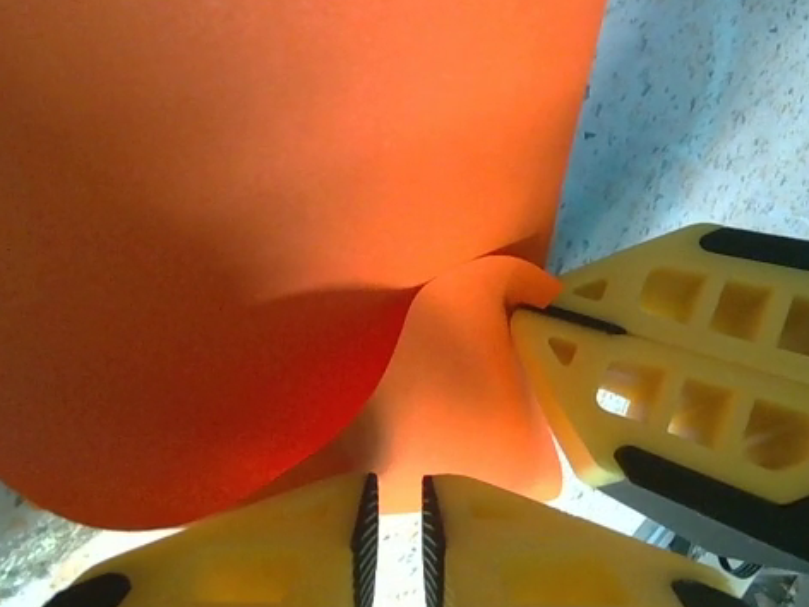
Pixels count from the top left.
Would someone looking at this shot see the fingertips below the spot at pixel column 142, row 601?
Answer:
No
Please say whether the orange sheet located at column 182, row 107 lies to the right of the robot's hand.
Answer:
No
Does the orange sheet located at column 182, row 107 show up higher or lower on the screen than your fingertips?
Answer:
Higher
